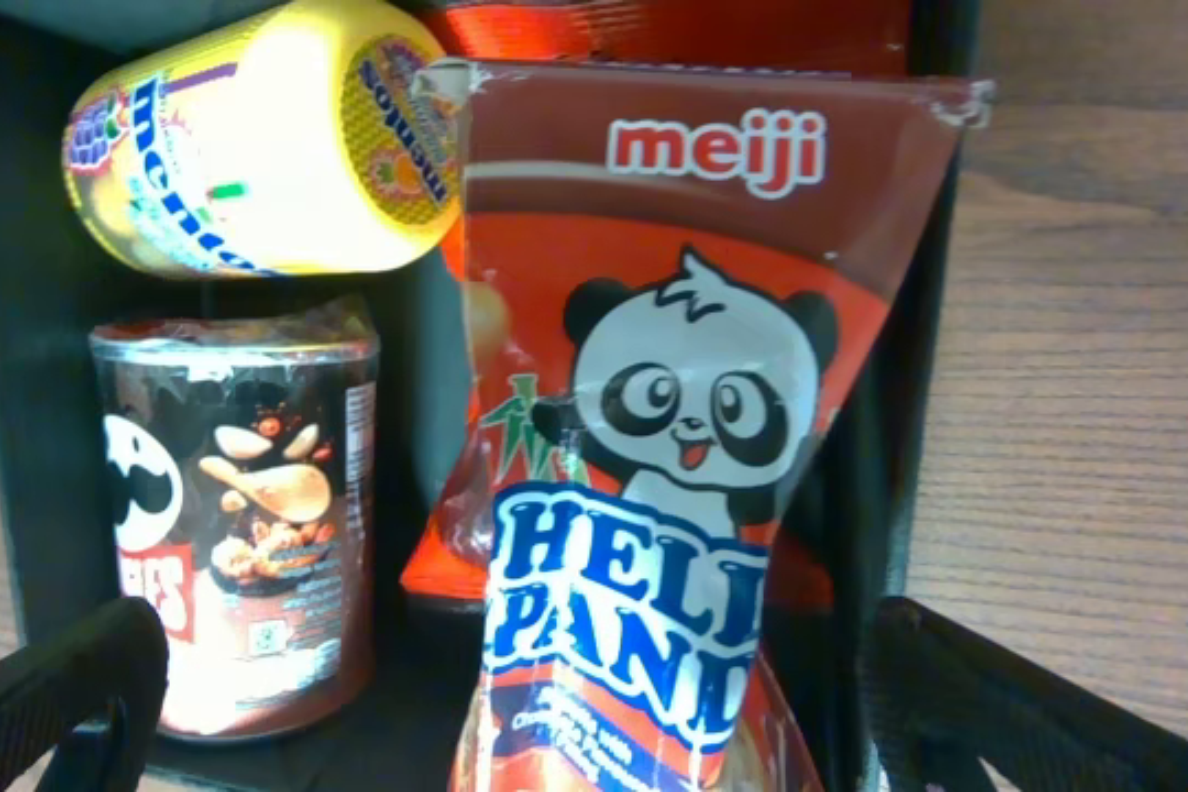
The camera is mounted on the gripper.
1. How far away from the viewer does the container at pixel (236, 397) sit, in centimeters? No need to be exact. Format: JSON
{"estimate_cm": 16}
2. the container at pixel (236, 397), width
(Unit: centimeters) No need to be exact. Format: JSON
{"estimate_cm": 6}
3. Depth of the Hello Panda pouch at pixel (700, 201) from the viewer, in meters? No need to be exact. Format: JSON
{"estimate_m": 0.08}
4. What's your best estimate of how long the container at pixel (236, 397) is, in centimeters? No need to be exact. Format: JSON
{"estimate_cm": 10}
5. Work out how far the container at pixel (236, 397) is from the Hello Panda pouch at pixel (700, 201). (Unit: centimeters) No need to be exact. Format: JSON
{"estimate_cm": 12}
